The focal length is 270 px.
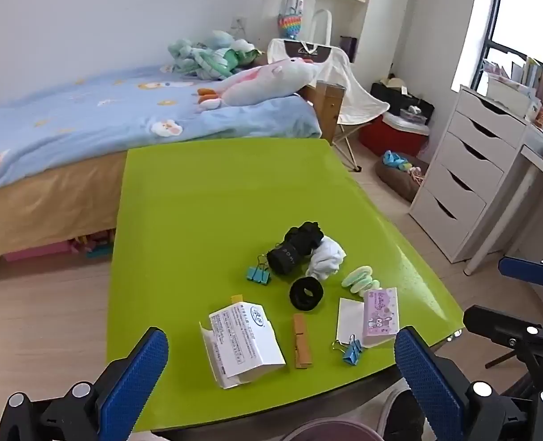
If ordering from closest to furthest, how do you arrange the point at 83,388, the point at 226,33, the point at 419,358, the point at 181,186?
the point at 83,388 → the point at 419,358 → the point at 181,186 → the point at 226,33

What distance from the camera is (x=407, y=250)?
0.423m

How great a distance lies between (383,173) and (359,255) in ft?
4.011

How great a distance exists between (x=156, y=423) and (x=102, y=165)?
23.96 inches

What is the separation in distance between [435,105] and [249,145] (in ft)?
5.222

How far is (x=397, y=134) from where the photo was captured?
1.574 m

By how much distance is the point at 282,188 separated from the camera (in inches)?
19.71

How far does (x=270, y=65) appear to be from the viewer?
72.3 centimetres

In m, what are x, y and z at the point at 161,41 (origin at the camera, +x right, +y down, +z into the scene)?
(-0.664, -1.107, 1.304)

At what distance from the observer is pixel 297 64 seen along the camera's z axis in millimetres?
723

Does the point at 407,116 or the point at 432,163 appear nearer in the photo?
the point at 432,163

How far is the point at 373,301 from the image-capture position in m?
0.286

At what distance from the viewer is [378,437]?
1.013 ft

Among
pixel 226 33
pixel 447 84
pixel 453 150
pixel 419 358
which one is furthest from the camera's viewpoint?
pixel 447 84

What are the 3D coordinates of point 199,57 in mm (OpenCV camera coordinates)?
(-350, -807, 1133)

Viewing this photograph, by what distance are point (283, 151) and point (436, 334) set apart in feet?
1.634

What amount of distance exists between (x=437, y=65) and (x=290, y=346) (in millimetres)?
2008

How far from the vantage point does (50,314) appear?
1.958ft

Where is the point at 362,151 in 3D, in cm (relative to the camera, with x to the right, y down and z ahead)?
(61.2, -48.2, 176.1)

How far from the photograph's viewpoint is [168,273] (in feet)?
1.043

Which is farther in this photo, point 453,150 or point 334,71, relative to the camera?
point 334,71

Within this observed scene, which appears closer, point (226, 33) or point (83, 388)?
point (83, 388)

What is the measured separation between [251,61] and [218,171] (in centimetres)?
106.5
